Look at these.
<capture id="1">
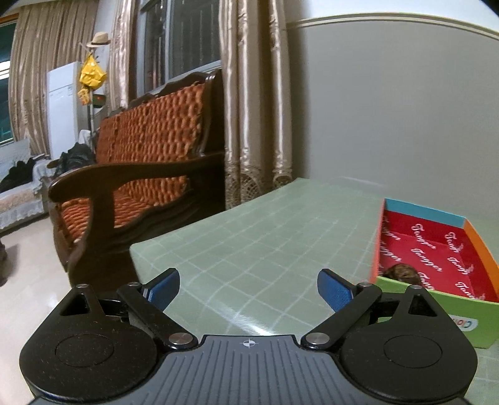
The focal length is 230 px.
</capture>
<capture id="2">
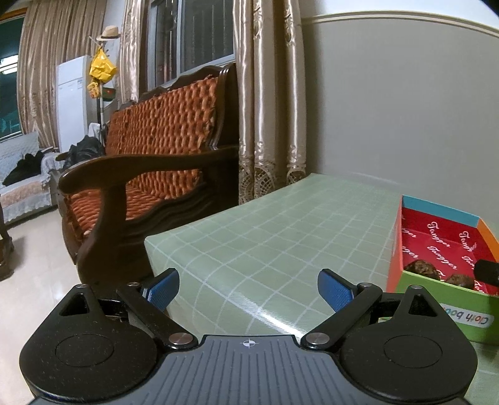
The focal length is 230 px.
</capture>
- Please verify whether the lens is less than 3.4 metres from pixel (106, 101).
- yes
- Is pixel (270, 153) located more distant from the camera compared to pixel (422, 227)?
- yes
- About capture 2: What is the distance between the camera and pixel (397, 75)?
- around 0.482 metres
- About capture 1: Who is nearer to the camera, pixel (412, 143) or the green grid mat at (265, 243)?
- the green grid mat at (265, 243)
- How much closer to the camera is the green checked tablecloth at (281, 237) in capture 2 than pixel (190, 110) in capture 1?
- 0.486 metres
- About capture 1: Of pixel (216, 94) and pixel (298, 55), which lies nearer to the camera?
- pixel (298, 55)
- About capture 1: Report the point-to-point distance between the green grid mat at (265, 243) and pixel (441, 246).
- around 0.317 metres
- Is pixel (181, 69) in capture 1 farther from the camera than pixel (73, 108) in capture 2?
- no
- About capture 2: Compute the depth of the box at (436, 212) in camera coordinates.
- around 0.309 metres
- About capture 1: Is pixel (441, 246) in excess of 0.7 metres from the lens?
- no
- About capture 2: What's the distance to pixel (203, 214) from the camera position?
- around 0.813 metres
